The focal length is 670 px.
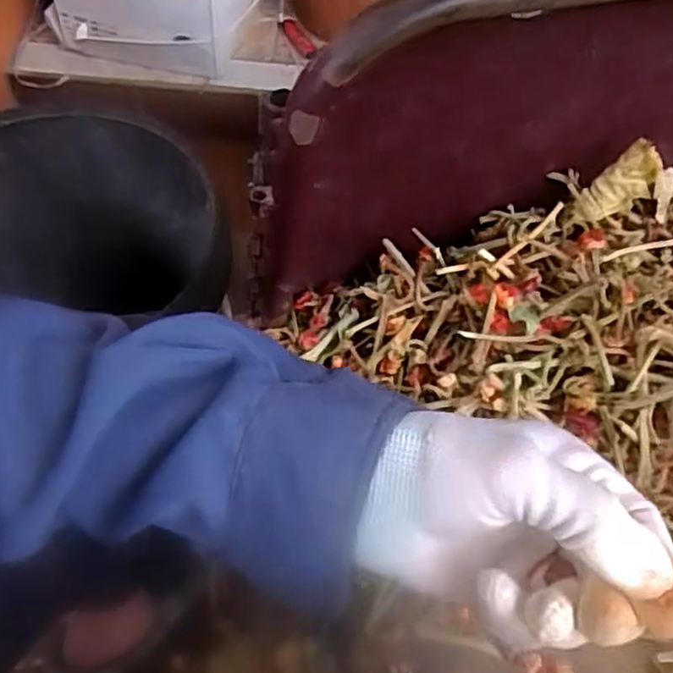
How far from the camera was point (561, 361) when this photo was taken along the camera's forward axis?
0.395 m

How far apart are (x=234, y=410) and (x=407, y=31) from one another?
17.6 cm

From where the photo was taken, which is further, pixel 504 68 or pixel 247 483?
pixel 504 68

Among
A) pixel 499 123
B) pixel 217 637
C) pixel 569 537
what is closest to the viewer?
pixel 569 537

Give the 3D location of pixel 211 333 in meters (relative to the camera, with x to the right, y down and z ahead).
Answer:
(-0.058, -0.002, 0.306)

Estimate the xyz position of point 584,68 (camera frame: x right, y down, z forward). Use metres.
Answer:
(0.134, -0.147, 0.369)

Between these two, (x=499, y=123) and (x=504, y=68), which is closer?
(x=504, y=68)

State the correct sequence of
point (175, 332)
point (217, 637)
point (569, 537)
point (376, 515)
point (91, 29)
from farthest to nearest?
point (91, 29), point (217, 637), point (175, 332), point (376, 515), point (569, 537)

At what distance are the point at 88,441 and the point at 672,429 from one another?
0.979 feet

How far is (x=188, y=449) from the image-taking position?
0.912ft

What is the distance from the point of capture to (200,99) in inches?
31.07

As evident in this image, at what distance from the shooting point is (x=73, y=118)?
2.157ft

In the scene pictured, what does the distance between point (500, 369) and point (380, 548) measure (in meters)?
0.158

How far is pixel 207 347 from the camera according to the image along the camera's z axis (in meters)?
0.304

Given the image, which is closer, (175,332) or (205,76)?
(175,332)

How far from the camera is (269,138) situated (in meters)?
0.331

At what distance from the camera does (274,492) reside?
0.267m

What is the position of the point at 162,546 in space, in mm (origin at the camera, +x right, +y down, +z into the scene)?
(-177, 210, 681)

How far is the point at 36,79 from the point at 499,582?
752mm

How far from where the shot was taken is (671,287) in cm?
39.5

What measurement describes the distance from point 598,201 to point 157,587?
537 mm

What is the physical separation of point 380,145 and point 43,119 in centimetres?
44.2

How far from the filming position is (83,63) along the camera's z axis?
785 millimetres
